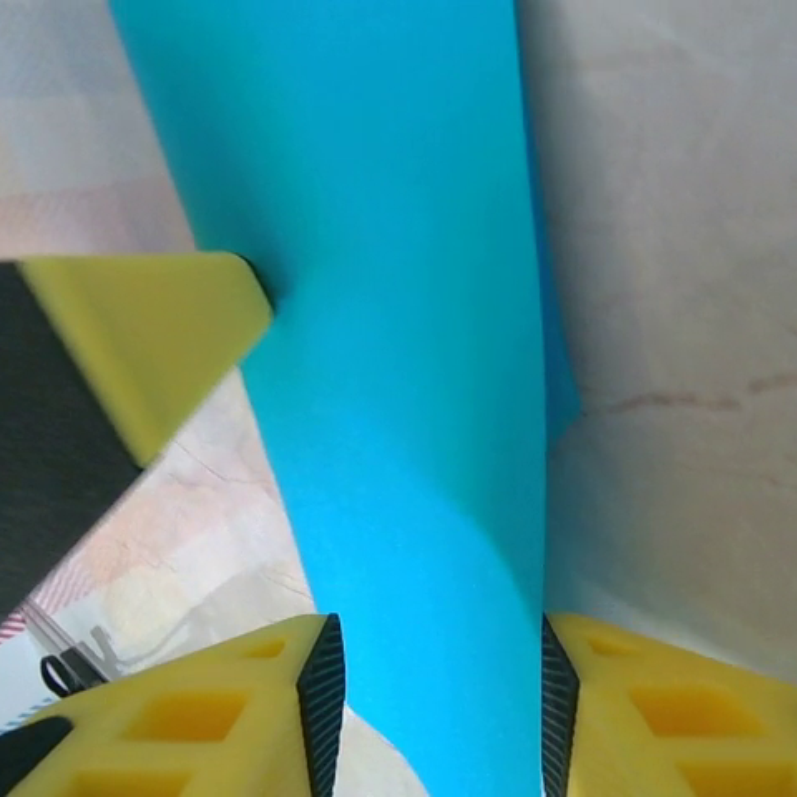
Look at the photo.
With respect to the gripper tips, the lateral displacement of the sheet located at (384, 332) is 0.9 centimeters left.
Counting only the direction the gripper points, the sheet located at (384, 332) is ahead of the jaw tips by 3.8 centimeters.
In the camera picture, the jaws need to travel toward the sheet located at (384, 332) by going up.
